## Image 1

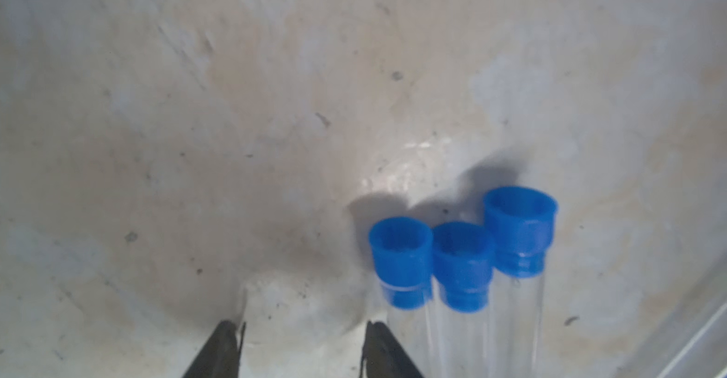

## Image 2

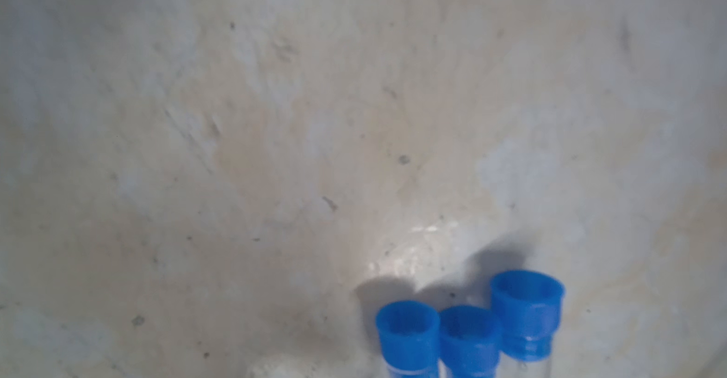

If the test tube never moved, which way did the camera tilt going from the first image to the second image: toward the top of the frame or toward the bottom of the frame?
toward the top of the frame
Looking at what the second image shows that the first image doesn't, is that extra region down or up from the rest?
up
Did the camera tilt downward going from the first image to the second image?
no
